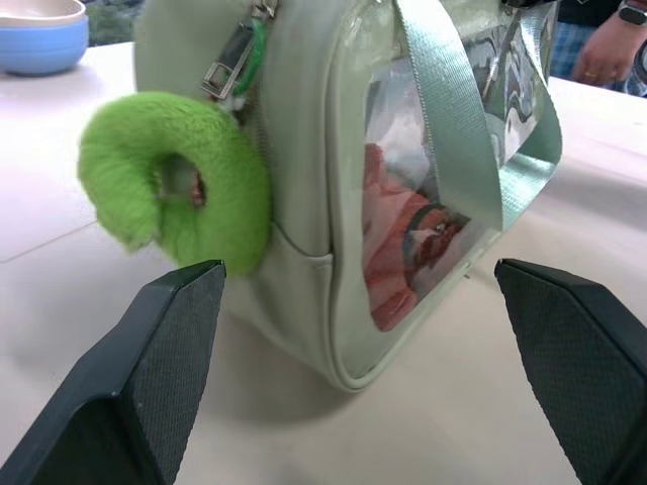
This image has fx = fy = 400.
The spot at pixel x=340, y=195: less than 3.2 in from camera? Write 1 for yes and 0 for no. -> 0
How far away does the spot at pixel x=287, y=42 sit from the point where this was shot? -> ~4.1 in.
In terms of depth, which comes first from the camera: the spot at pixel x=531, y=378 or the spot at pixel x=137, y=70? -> The spot at pixel x=531, y=378.
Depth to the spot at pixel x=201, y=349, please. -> ~3.3 in.
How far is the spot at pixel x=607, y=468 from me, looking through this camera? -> ~2.5 in.
